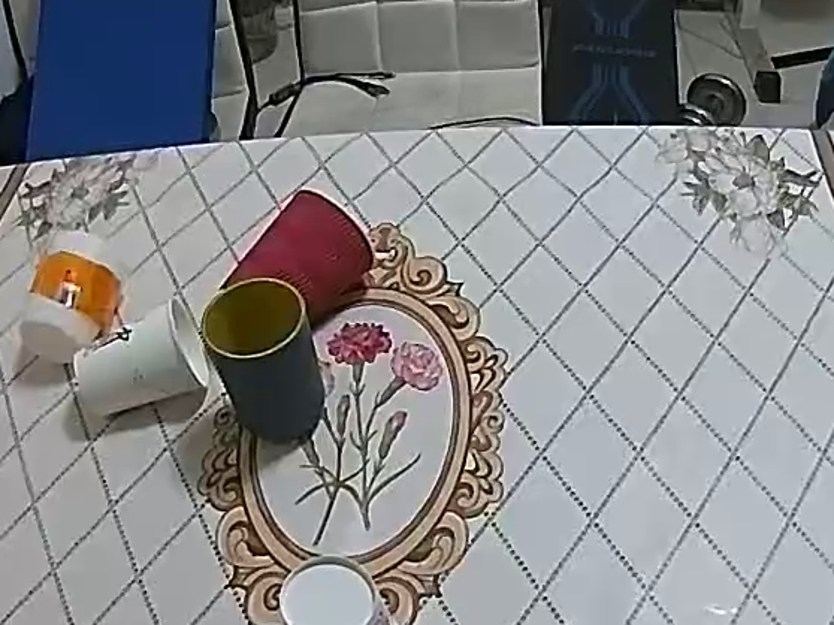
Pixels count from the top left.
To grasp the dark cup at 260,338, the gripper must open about 66 millimeters.
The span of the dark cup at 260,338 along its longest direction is 118 millimeters.
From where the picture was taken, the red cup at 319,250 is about 685 millimeters away.
